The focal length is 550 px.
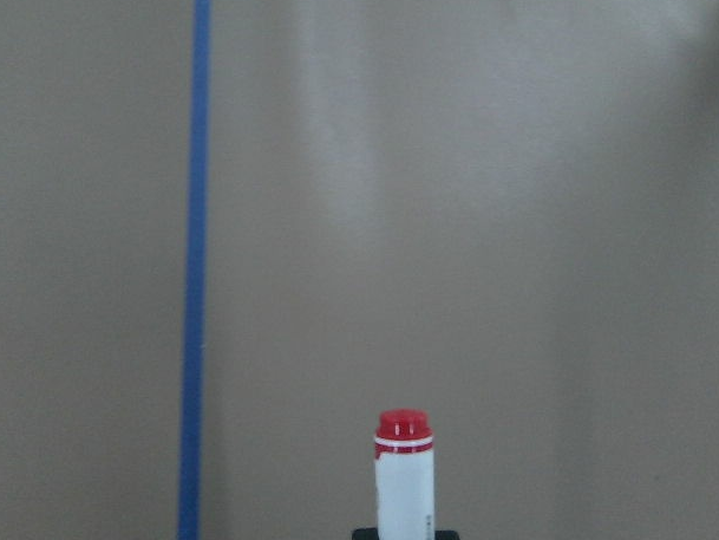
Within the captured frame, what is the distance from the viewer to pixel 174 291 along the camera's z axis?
0.29 m

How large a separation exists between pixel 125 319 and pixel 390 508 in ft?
0.65

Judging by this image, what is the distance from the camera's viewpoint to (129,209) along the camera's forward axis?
29.9 cm

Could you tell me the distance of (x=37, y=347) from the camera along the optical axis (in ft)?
0.91

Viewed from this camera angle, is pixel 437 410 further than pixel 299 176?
No

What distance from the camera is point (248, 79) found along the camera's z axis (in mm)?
325

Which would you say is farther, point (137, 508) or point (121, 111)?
point (121, 111)

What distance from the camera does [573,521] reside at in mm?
284

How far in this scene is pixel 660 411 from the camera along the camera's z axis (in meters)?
0.30

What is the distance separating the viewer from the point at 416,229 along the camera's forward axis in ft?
1.03

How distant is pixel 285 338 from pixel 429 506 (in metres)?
0.16

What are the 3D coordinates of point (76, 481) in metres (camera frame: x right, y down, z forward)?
(-0.136, 0.102, 0.264)

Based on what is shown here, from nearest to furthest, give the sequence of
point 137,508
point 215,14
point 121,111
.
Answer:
point 137,508 → point 121,111 → point 215,14

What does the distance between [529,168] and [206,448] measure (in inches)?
9.52

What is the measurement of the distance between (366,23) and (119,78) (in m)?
0.15

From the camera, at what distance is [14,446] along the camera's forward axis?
0.27m

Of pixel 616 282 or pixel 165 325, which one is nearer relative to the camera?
pixel 165 325

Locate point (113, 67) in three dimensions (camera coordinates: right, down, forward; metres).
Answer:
(-0.142, -0.117, 0.318)

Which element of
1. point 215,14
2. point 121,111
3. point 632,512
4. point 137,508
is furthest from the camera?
point 215,14

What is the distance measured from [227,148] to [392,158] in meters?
0.10

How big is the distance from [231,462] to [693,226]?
0.992 ft

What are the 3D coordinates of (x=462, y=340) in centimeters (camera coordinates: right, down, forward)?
(5.7, 3.9, 30.1)

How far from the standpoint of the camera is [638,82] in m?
0.36
